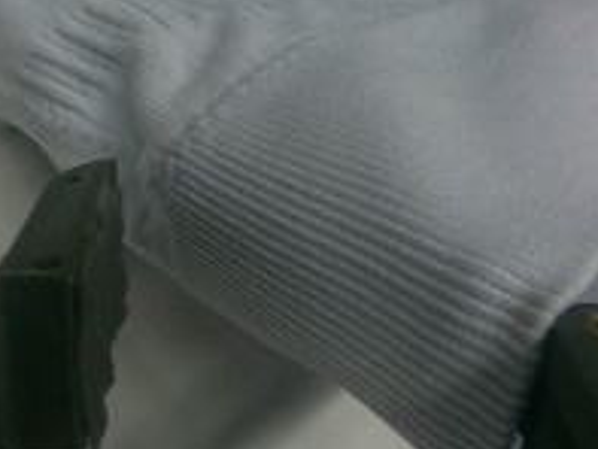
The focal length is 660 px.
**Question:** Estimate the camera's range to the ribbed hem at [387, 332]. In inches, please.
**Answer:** 4 in

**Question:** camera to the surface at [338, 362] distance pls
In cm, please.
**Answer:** 9 cm

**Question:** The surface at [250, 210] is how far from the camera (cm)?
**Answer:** 10 cm

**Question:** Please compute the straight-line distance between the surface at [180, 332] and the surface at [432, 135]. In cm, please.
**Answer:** 9 cm

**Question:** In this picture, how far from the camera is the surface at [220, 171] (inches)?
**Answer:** 4 in

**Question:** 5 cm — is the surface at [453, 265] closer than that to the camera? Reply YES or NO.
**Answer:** NO

